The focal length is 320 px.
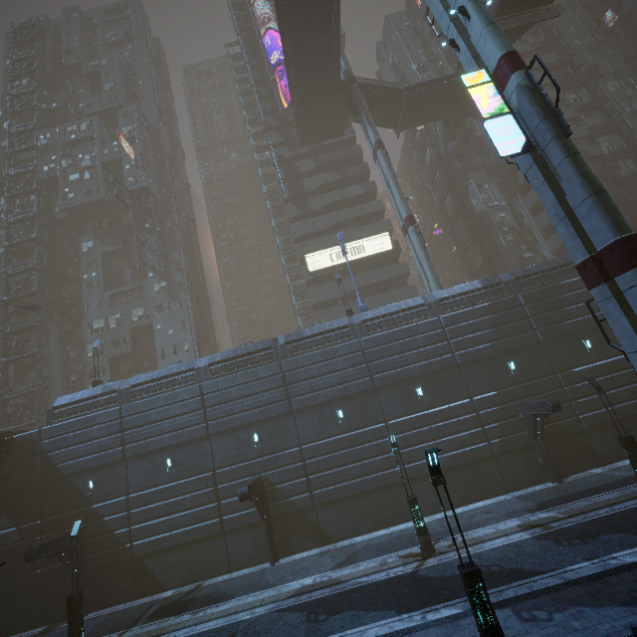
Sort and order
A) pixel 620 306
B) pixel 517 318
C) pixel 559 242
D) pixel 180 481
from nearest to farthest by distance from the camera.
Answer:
pixel 620 306 < pixel 180 481 < pixel 517 318 < pixel 559 242

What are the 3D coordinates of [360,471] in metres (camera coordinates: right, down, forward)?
(2.75, 9.92, 20.67)

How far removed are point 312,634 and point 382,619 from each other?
8.90 feet

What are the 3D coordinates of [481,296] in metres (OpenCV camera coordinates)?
(12.20, -1.68, 23.88)

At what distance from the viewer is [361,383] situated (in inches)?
875

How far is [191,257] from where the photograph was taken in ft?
162

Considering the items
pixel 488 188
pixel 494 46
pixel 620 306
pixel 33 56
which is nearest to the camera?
pixel 620 306

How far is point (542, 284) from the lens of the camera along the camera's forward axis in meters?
24.2

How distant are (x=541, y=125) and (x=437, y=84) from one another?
30.9 metres

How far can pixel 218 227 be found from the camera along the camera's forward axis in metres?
72.8

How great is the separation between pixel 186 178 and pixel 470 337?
55.1 m

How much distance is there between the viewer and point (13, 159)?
48.8 meters

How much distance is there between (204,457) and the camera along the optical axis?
2180 cm

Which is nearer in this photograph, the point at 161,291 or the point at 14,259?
the point at 161,291

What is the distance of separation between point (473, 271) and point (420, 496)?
31268mm

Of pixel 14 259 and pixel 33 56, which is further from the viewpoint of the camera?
pixel 33 56

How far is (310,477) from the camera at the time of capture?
2081cm

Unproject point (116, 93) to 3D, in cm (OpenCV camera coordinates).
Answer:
(-3168, -3543, 5006)

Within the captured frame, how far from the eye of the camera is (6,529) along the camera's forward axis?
70.8 ft

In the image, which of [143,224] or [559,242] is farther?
[143,224]

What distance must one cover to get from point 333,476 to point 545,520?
1131cm

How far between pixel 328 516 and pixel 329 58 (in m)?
41.3

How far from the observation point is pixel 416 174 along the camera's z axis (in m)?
52.8
